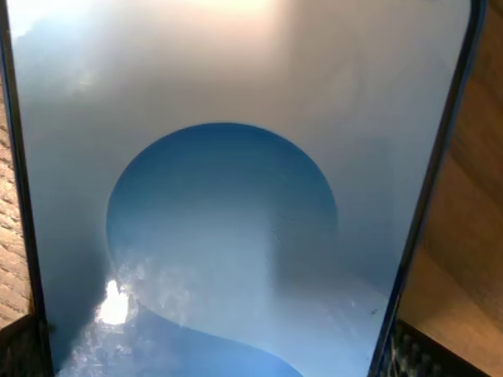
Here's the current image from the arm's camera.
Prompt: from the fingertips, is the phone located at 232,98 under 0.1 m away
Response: yep

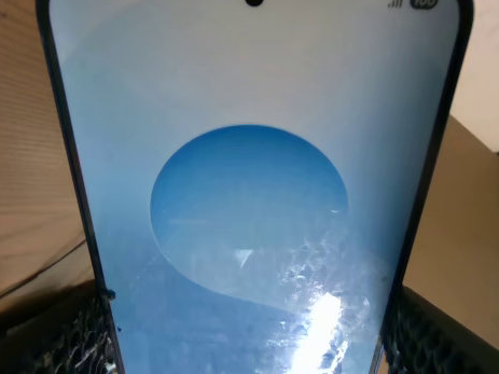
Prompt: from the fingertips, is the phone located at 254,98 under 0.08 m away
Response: yep

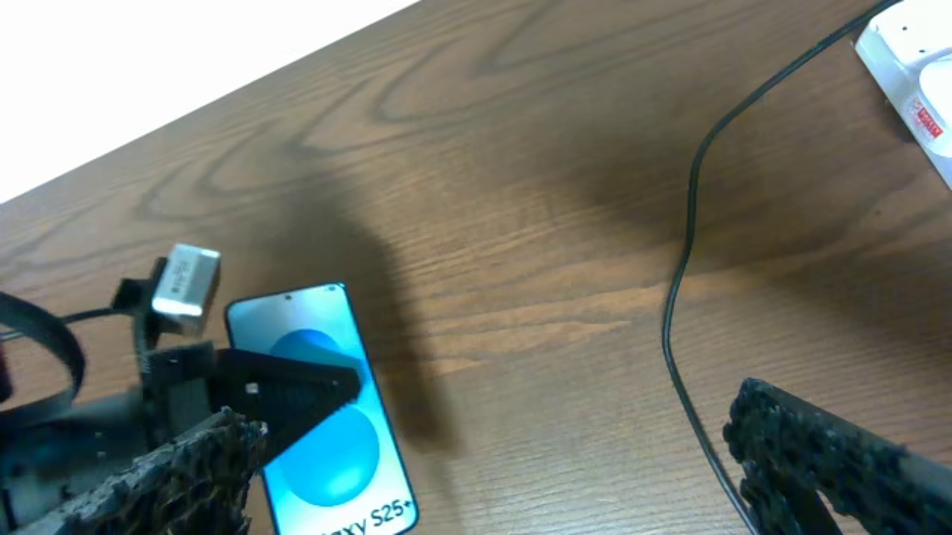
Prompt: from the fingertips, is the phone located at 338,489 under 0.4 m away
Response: yep

